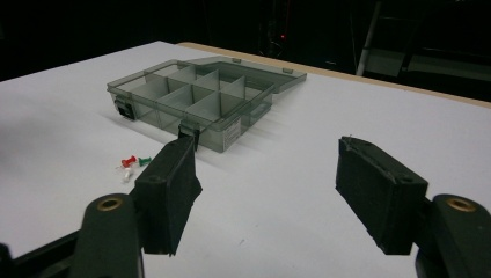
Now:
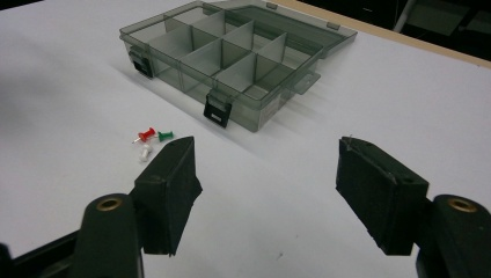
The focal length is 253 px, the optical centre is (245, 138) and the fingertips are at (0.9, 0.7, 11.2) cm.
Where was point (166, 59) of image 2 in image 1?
[145, 102]
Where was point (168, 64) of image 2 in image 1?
[147, 105]
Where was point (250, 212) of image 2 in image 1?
[217, 212]
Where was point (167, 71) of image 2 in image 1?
[147, 114]
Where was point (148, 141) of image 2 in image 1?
[130, 166]
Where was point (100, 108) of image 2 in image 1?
[88, 145]
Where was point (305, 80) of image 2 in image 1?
[259, 108]
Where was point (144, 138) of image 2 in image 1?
[126, 164]
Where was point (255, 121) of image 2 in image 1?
[220, 143]
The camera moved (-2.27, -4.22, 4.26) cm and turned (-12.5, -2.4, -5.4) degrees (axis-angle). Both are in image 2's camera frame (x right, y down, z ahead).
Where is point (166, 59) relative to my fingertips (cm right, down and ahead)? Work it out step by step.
In image 1: (145, 102)
Lens distortion: small
Without the rotation = (145, 102) rotated by (12.5, 2.4, 5.4) degrees = (158, 35)
Parallax in y = 35 - 59 = -24 px
Pixels from centre = 35 - 138 = -103 px
Depth = (focal length * move down - pixels from centre * move ahead) / parallax = (253 * (-4.22) - (-103) * 4.26) / (-24) = (-1067.66 - (-438.78)) / (-24) = -628.88 / (-24) = 26.2 cm
Right of the camera = (x - centre x) * depth / focal length = (166 - 245) * 26.2 / 253 = -8.2 cm
Down from the camera = (y - centre y) * depth / focal length = (59 - 138) * 26.2 / 253 = -8.2 cm
From the fingertips = (right, down, depth) - fingertips = (-8.2, -8.2, 26.2) - (0.9, 0.7, 11.2) = (-9.1, -8.9, 15.0) cm
Between the fingers? no
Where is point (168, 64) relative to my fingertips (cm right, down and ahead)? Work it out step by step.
In image 1: (147, 105)
Lens distortion: small
Without the rotation = (147, 105) rotated by (12.5, 2.4, 5.4) degrees = (160, 38)
Parallax in y = 38 - 64 = -26 px
Pixels from centre = 38 - 138 = -100 px
Depth = (focal length * move down - pixels from centre * move ahead) / parallax = (253 * (-4.22) - (-100) * 4.26) / (-26) = (-1067.66 - (-426)) / (-26) = -641.66 / (-26) = 24.7 cm
Right of the camera = (x - centre x) * depth / focal length = (168 - 245) * 24.7 / 253 = -7.5 cm
Down from the camera = (y - centre y) * depth / focal length = (64 - 138) * 24.7 / 253 = -7.2 cm
From the fingertips = (right, down, depth) - fingertips = (-7.5, -7.2, 24.7) - (0.9, 0.7, 11.2) = (-8.4, -7.9, 13.5) cm
Between the fingers? no
